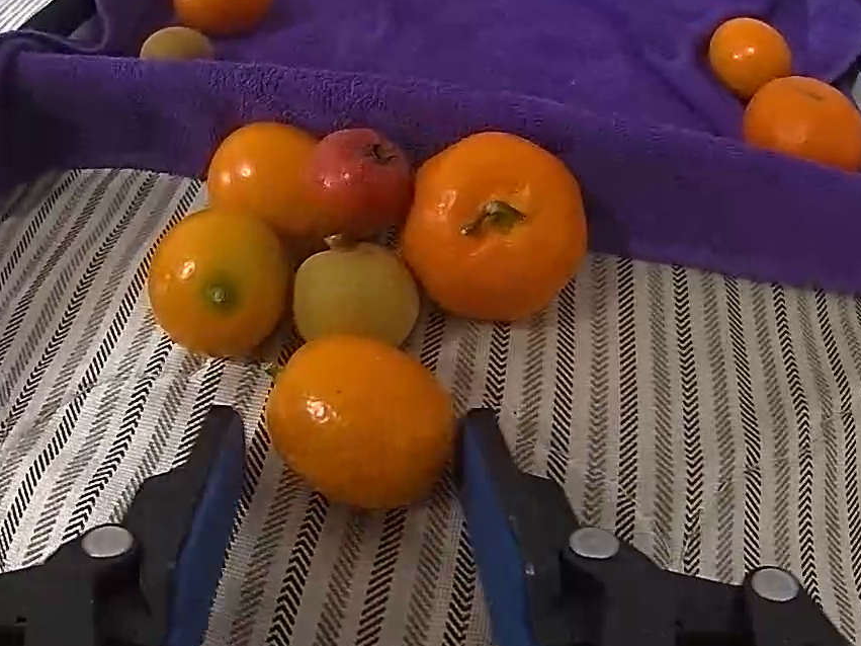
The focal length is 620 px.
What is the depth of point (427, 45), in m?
0.217
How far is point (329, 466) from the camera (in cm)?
10.6
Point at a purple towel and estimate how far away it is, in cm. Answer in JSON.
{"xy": [491, 0], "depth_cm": 23.7}
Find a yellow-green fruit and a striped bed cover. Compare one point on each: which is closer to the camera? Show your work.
Yellow-green fruit: pixel (354, 294), depth ≈ 12.8 cm
Striped bed cover: pixel (794, 488), depth ≈ 10.8 cm
Compare the depths: 10.8 < 12.8
Closer to the camera: striped bed cover
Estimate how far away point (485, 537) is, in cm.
9.2
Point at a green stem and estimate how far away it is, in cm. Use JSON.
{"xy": [496, 223], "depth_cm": 12.2}
